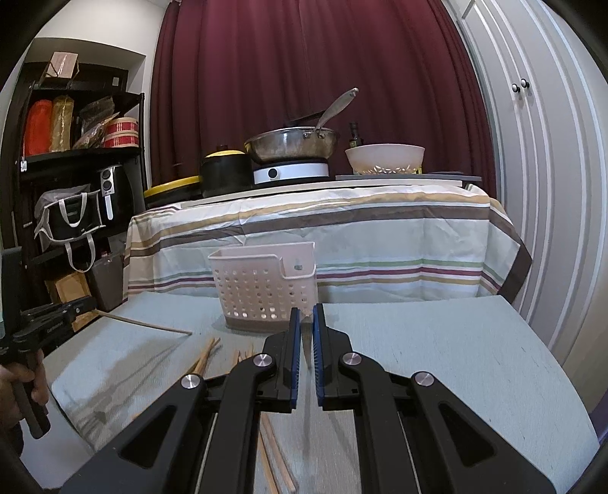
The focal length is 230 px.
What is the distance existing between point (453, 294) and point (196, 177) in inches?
38.47

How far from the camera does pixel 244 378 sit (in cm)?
6.8

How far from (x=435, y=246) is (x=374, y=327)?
0.807 ft

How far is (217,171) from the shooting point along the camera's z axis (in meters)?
0.748

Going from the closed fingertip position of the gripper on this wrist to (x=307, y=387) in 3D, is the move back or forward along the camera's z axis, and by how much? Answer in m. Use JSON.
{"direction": "forward", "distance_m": 0.138}

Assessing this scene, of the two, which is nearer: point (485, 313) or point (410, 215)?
point (485, 313)

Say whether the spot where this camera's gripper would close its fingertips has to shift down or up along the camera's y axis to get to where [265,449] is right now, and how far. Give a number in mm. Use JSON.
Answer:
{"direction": "down", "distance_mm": 167}

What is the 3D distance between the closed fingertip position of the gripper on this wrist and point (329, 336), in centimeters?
3.5

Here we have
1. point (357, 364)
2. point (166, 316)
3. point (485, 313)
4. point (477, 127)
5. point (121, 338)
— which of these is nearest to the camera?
point (357, 364)

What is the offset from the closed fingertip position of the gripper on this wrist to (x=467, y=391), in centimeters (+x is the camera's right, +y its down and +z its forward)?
(20.0, 13.2, 7.0)

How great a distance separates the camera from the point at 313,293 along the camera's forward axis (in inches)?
15.00

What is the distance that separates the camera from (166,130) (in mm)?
1027

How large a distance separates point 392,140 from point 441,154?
23.5 cm

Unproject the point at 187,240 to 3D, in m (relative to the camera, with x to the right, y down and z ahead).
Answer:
(-0.366, -0.049, 0.651)

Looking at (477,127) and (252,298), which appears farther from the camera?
(477,127)

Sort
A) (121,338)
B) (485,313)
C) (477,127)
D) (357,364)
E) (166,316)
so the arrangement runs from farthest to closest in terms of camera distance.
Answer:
(477,127) > (166,316) > (121,338) > (485,313) > (357,364)

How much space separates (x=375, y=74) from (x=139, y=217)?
120.7 cm

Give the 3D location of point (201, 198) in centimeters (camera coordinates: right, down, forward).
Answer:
(-44.1, -24.5, 89.1)

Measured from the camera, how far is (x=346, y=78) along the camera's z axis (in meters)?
0.822

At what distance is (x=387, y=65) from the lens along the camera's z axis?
74.3cm

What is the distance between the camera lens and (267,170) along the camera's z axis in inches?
25.57

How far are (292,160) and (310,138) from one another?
85 mm

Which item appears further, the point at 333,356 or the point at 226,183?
the point at 226,183

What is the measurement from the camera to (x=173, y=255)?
681 mm

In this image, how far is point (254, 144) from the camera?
64.5 cm

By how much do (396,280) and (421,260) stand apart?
0.076 meters

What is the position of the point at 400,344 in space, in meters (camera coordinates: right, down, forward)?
(0.147, 0.137, 0.321)
